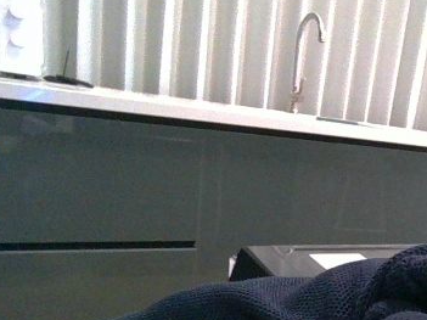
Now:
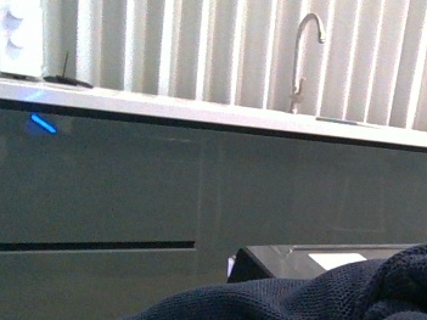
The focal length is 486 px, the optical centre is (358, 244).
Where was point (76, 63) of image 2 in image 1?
[76, 63]
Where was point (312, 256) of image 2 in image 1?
[312, 256]
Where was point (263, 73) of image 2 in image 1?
[263, 73]
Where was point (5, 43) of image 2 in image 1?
[5, 42]
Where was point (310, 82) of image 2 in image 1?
[311, 82]
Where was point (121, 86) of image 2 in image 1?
[121, 86]
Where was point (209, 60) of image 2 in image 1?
[210, 59]
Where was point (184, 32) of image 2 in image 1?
[184, 31]
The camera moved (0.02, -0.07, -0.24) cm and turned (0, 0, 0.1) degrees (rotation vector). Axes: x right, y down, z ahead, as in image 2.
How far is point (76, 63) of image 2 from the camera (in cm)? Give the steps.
In image 1: (76, 63)
Lens distortion: small
Without the rotation = (76, 63) rotated by (0, 0, -0.1) degrees = (76, 63)
Shift in x = 76 - 76 = 0 px, too small to triangulate
Depth by eye ≈ 160.2 cm
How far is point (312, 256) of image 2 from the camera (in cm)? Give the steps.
In image 1: (312, 256)
Lens distortion: small
Without the rotation = (312, 256) rotated by (0, 0, -0.1) degrees = (312, 256)
Shift in x = 312 - 312 = 0 px, too small to triangulate
Depth by eye ≈ 55.4 cm
